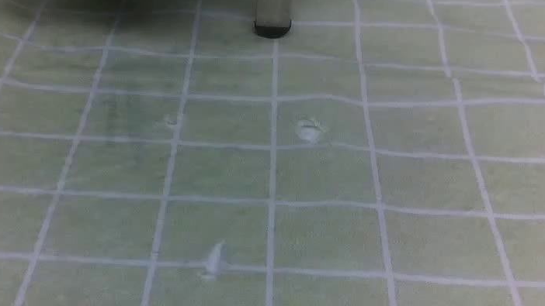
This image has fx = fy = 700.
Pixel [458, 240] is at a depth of 30 cm.
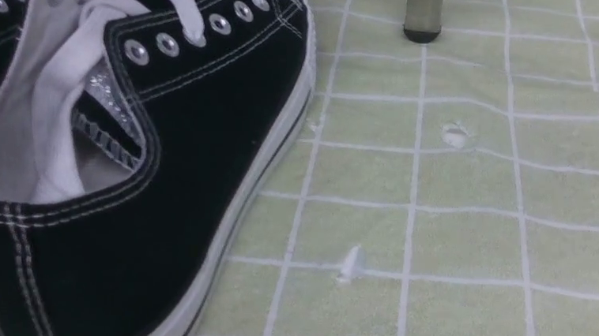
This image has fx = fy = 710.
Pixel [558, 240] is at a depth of 29 cm.
